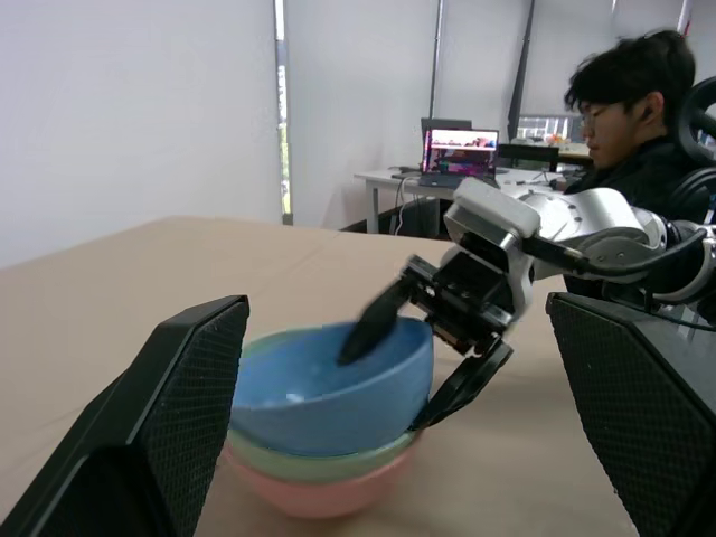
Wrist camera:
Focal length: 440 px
depth order the pink bowl seen at column 319, row 495 vs the spot at pixel column 556, row 297 - farther: The pink bowl seen at column 319, row 495.
the spot at pixel column 223, row 322 z-depth: 8.8 cm.
viewer distance to the spot at pixel column 313, row 374: 28.0 cm.
depth at the green bowl seen at column 326, row 460: 21.0 cm.
the spot at pixel column 184, row 326 depth from viewpoint: 7.3 cm.
